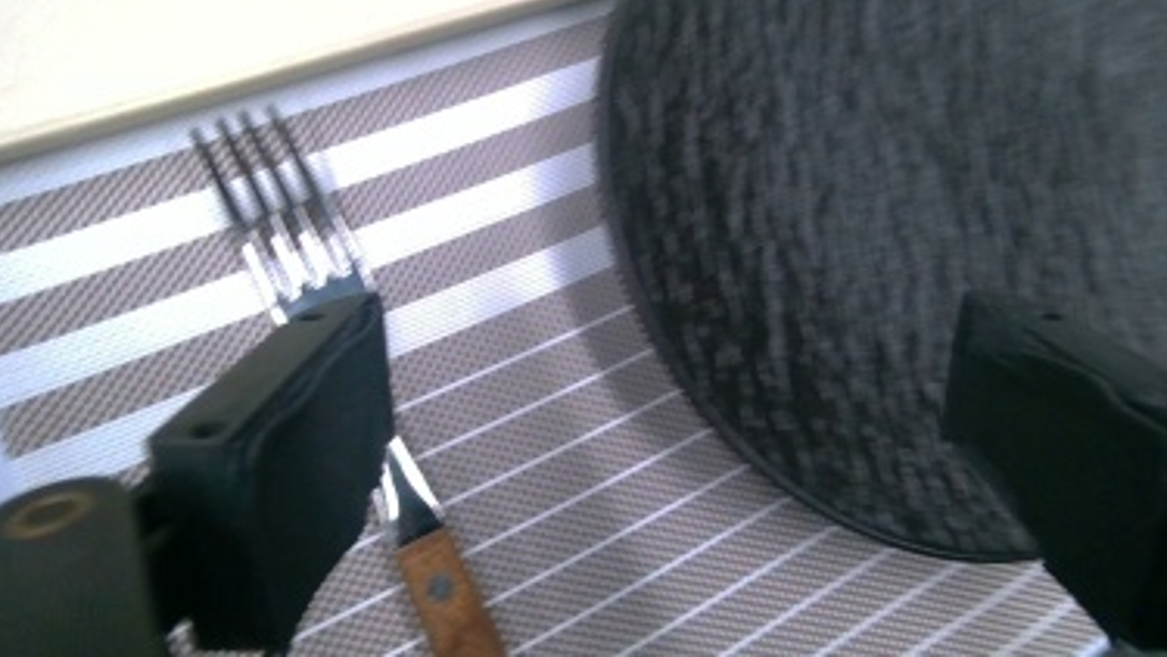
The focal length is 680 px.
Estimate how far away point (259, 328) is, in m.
0.162
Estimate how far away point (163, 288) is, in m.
0.159
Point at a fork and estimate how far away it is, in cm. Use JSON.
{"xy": [303, 253], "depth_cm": 16.7}
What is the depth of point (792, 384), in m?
0.170
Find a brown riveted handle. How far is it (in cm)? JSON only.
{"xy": [443, 590], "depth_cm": 15.5}
